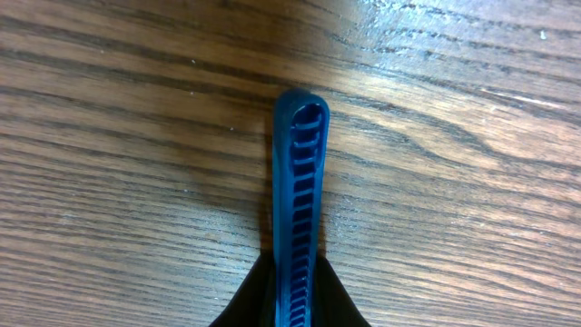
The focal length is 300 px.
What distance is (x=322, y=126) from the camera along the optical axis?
2.72 inches

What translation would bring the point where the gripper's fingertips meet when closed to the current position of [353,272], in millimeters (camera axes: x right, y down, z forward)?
(22, 2, 3)

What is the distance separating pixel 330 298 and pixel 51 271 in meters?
0.095

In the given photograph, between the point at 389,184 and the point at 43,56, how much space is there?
89 millimetres

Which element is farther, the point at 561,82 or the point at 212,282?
the point at 212,282

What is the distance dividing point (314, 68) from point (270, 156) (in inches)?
0.97

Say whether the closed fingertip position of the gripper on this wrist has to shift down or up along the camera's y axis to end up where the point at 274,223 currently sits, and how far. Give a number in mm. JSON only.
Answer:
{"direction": "up", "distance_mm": 17}

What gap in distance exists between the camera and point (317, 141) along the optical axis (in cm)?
6.9

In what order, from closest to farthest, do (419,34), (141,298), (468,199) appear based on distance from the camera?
(419,34) < (468,199) < (141,298)

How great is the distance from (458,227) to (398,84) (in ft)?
0.164

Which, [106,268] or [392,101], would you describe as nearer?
[392,101]

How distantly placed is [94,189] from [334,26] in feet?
0.250

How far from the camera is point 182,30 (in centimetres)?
6.2

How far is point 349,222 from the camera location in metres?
0.088

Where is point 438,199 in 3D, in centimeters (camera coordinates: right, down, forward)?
(4.2, 1.0, 8.4)

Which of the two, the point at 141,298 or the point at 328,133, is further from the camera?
the point at 141,298

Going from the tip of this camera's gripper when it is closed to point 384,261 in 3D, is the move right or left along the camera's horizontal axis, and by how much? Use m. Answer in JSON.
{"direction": "right", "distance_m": 0.031}

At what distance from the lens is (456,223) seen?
3.47 inches

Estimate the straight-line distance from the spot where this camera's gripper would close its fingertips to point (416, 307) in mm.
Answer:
51

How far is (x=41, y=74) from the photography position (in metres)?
0.067

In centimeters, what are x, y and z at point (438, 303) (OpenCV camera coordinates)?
(5.4, 5.1, 10.6)

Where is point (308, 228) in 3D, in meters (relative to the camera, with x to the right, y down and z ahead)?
(0.005, 0.017, 0.081)

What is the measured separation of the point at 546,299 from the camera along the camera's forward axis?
0.344 feet

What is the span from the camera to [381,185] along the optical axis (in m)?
0.081

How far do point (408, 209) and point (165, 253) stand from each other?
0.076m

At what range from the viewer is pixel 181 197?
0.083m

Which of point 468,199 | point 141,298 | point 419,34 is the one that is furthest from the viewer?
point 141,298
